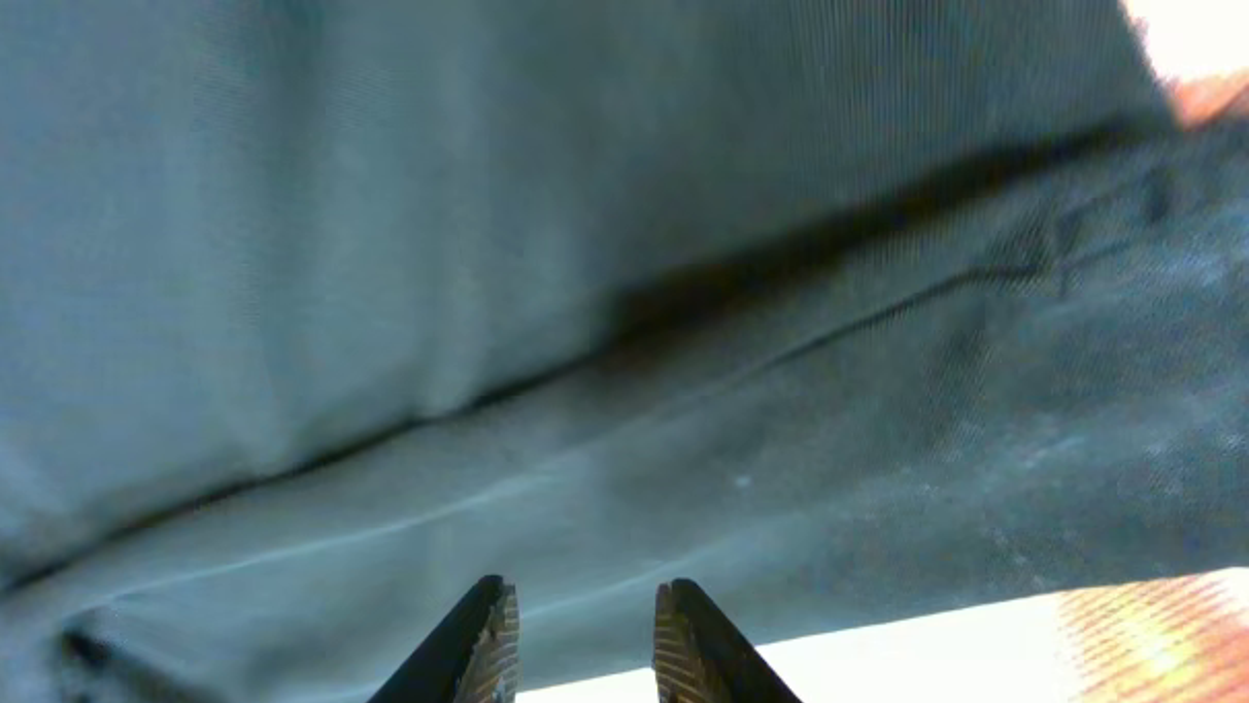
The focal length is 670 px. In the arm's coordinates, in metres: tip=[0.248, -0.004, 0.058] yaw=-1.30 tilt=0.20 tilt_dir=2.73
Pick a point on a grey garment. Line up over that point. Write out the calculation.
Grey garment: at (394, 330)
Spot straight below the gripper: (623, 356)
Offset right in the picture ≈ -0.055 m
Offset up in the picture ≈ 0.001 m
Picture right, in the arm's axes = (cos(yaw), sin(yaw)) = (cos(-1.30), sin(-1.30)) = (0.267, -0.964)
Picture up, in the arm's axes = (-sin(yaw), cos(yaw)) = (0.964, 0.267)
Move = offset right * picture right + offset up * picture up = -0.055 * (0.267, -0.964) + 0.001 * (0.964, 0.267) = (-0.014, 0.053) m
Target = tip + move = (0.248, -0.004) + (-0.014, 0.053) = (0.234, 0.049) m
Length of the move = sqrt((-0.014)^2 + 0.053^2) = 0.055 m
Already lined up (within 0.02 m)? 0.055 >= 0.02, so no
